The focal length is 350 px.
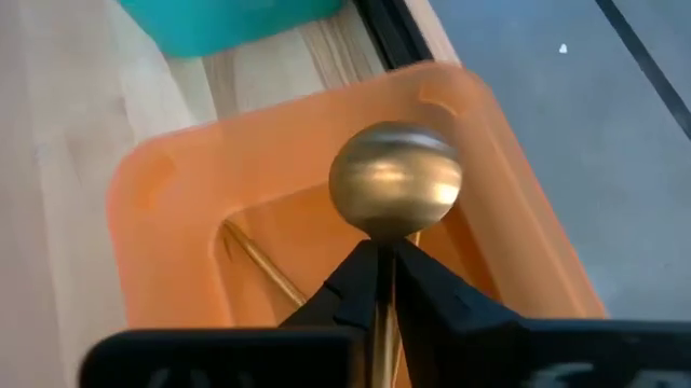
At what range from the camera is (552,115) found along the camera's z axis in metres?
0.812

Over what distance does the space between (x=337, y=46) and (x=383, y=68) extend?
0.096 feet

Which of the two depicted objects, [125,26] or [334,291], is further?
[125,26]

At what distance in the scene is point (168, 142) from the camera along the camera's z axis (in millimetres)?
167

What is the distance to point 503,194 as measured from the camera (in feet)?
0.433

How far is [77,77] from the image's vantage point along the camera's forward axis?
0.182 metres

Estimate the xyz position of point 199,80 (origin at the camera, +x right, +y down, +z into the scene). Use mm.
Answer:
(-82, -61, 186)

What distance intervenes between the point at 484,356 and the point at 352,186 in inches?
2.11

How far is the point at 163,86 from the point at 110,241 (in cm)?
8.3

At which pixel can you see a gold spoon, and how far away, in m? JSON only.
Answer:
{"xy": [394, 177], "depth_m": 0.088}

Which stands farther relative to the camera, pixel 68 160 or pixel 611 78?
pixel 611 78

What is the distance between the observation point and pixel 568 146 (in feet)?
2.594

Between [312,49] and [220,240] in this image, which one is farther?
[312,49]

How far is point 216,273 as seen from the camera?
157 millimetres

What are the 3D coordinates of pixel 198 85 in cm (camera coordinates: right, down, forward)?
(-8.2, -5.8, 18.5)

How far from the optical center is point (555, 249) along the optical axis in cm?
12.1

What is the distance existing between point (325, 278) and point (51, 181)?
13.8cm

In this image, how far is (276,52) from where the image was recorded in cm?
19.4
